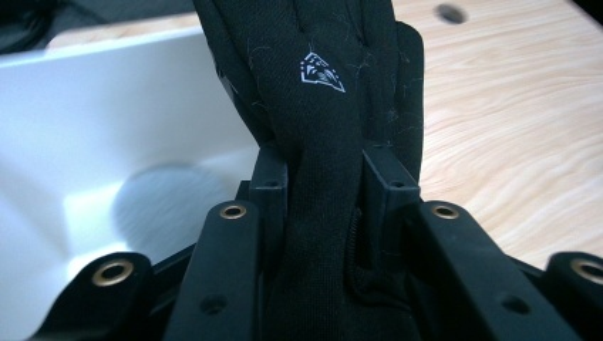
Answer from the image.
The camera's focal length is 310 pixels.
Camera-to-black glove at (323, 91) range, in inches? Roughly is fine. Approx. 4 inches
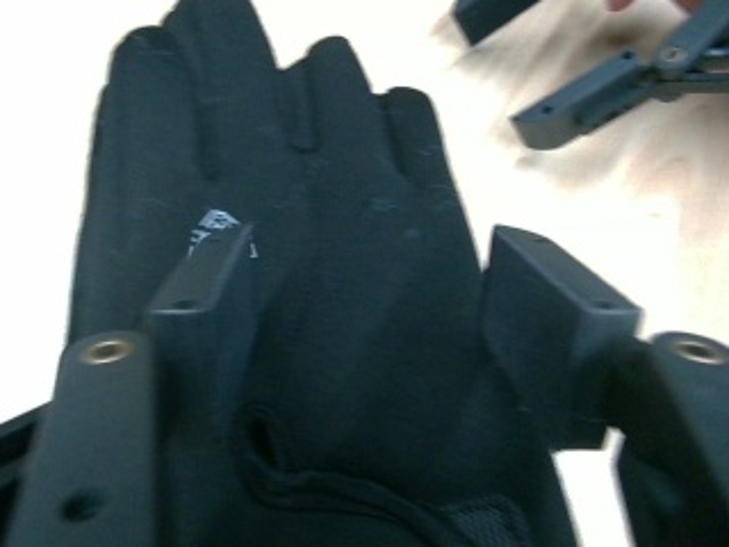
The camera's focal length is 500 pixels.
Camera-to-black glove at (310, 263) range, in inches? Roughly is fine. Approx. 6 inches
